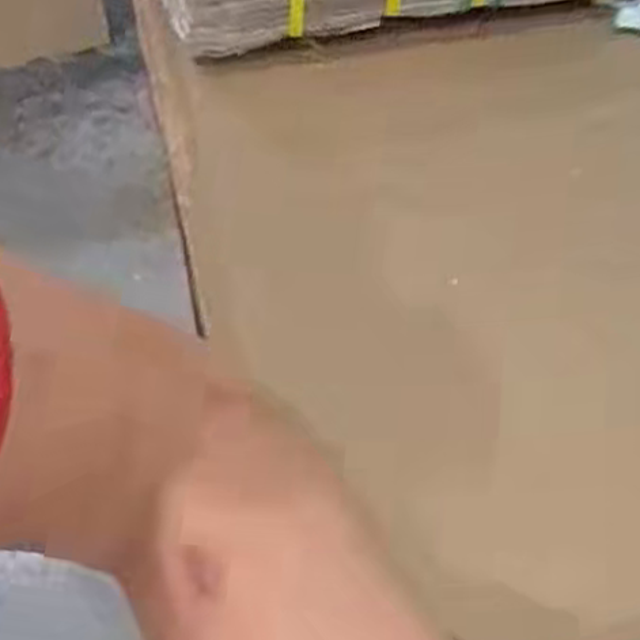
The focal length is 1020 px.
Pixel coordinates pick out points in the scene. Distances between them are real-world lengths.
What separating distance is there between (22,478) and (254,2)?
66.8cm

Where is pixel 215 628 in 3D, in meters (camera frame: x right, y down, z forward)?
(-0.026, 0.077, 0.260)

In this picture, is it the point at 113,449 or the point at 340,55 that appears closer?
the point at 113,449

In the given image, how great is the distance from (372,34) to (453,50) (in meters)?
0.075

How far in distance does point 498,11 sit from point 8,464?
2.482ft

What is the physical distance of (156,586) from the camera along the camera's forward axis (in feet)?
0.878

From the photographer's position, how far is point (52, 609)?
135.4cm

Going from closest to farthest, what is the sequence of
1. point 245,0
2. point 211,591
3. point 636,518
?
point 211,591
point 245,0
point 636,518

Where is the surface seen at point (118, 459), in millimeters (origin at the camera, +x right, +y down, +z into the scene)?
(-53, 37, 270)

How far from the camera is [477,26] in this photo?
36.23 inches

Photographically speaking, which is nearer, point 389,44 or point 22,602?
point 389,44

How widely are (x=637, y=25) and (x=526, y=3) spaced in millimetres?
99

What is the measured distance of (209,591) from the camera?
0.258 metres

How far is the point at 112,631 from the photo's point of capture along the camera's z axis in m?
1.306

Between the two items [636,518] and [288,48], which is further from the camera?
[636,518]

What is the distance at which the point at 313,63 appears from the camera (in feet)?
3.089

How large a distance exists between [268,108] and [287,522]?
814mm

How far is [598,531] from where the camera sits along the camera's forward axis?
1.253 metres

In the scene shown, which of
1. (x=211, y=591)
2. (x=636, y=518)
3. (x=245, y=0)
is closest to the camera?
(x=211, y=591)

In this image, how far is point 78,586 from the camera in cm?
135.0

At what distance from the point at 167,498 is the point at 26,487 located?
38 mm

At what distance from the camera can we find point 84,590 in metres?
1.340

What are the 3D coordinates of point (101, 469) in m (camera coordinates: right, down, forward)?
(-0.057, 0.039, 0.269)
